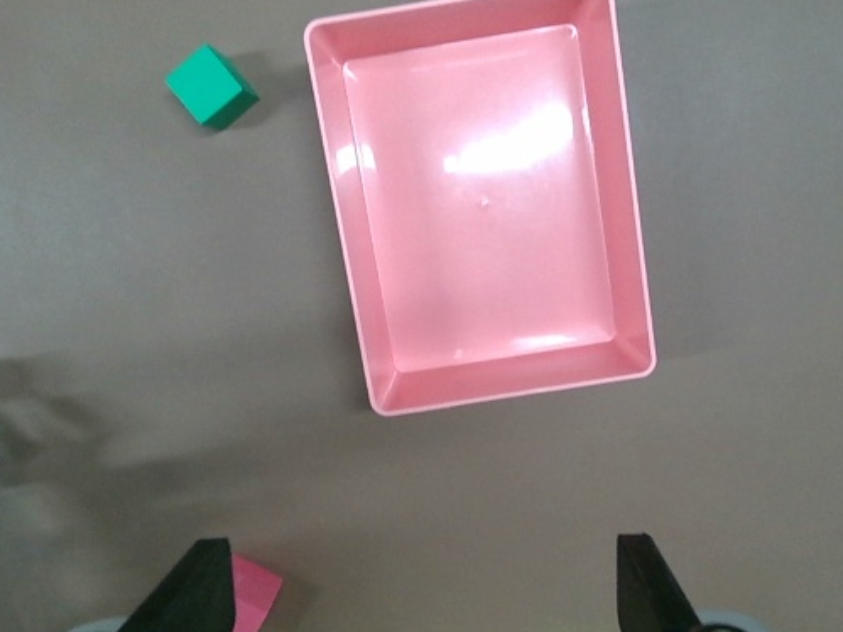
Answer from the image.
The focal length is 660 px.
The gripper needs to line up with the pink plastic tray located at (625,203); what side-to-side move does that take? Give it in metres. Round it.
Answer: Around 0.14 m to the right.
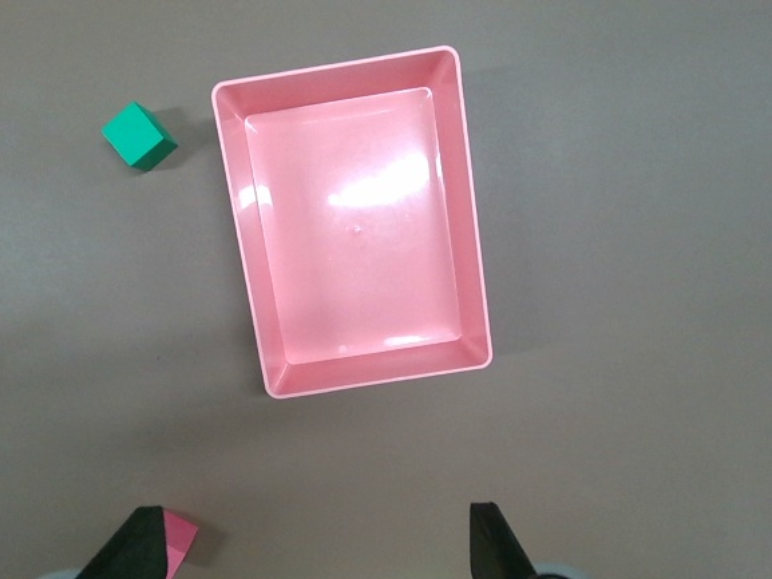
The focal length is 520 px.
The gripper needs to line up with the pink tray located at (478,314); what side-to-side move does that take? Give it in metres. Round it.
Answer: Around 0.15 m to the right.
